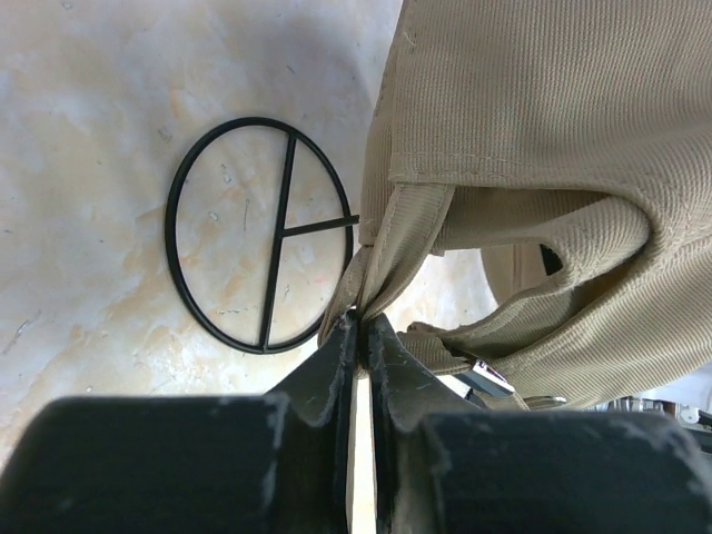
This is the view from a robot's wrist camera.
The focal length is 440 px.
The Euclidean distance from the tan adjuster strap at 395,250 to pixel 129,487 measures 10.8 centimeters.
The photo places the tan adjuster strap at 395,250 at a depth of 13.3 centimeters.
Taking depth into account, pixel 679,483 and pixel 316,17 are 33.8 centimeters apart.
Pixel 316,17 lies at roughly 30.3 centimeters from the camera.
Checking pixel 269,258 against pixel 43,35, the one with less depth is pixel 43,35.
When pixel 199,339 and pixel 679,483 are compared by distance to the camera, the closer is pixel 679,483.
